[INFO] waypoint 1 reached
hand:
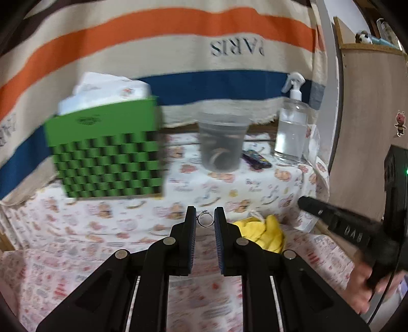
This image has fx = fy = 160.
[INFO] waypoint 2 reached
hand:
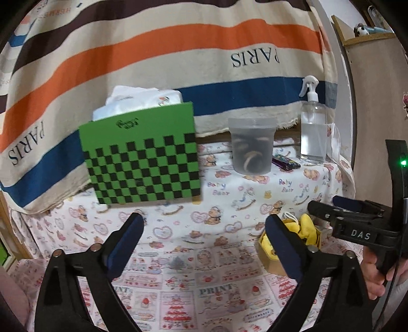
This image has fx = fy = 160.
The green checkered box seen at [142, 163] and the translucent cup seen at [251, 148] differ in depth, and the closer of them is the green checkered box.
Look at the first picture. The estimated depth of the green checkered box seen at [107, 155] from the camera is 0.176 m.
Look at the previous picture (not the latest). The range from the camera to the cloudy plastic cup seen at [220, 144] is 0.258 m.
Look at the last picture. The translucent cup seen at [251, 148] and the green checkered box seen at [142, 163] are 0.180 m apart.
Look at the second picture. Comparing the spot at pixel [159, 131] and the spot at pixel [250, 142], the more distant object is the spot at pixel [250, 142].
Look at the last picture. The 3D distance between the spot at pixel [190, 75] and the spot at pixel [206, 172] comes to 0.200 m.
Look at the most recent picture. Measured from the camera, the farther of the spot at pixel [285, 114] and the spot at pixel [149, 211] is the spot at pixel [285, 114].
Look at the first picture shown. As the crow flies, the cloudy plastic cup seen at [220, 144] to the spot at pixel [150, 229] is 0.205 m.
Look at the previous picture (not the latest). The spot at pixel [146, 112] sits 0.165 m from the camera.
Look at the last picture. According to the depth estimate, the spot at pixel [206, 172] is 0.308 m from the camera.
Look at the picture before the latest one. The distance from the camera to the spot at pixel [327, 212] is 0.125 m.
